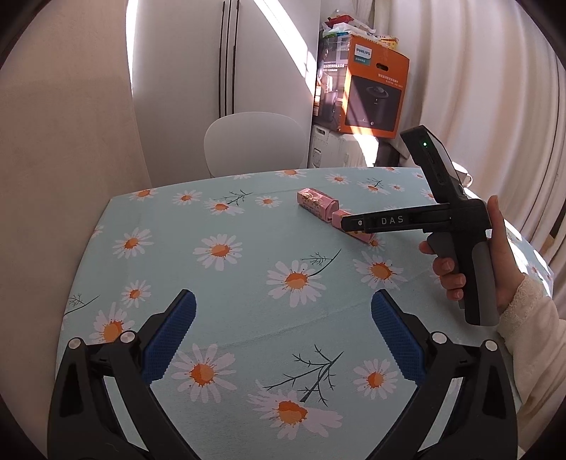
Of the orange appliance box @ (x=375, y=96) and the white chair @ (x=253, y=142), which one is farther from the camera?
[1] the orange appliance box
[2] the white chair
1
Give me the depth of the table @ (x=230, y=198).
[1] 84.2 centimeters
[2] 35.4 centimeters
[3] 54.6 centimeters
2
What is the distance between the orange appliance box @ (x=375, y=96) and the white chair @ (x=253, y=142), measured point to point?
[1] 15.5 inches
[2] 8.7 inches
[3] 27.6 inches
3
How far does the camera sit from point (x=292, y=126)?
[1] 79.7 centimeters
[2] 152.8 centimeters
1
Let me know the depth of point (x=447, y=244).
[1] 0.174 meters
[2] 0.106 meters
1
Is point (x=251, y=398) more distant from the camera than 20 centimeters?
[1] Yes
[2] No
2
